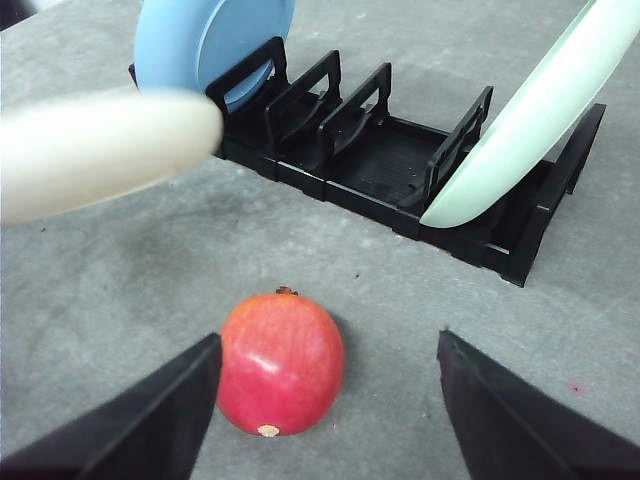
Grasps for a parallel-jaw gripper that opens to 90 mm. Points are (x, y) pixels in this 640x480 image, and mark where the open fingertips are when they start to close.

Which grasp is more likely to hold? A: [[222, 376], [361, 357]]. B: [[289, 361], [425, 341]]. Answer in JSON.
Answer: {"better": "A", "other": "finger_hits_object"}

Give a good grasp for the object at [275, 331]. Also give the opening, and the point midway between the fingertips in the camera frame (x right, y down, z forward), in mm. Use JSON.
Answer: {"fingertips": [[208, 402], [350, 332]], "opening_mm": 90, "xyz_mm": [-27, 74, 263]}

